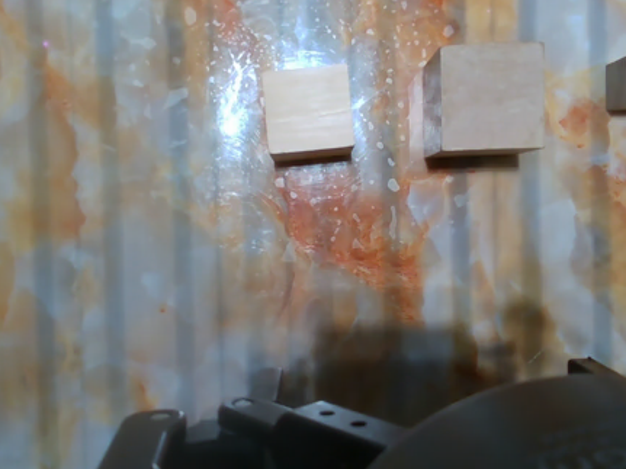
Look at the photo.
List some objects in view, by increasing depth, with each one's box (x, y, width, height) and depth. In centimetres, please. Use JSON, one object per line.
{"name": "wooden cube", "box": [414, 42, 131, 115], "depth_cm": 36.5}
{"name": "wooden cube", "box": [263, 65, 91, 98], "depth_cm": 37.7}

